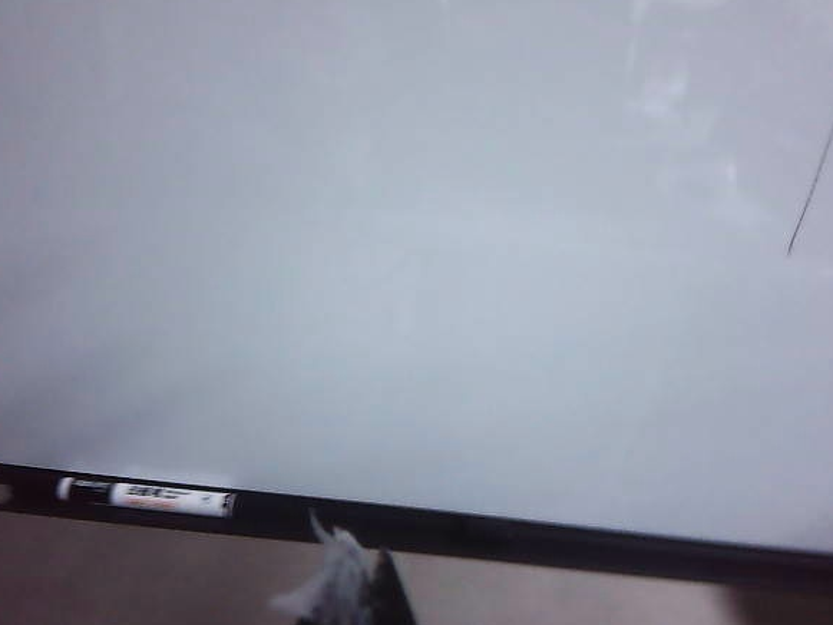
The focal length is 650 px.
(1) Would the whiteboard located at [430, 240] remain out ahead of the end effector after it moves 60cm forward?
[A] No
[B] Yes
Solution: A
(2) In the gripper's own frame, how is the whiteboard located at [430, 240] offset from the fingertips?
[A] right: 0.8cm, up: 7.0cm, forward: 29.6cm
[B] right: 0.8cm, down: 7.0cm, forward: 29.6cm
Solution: B
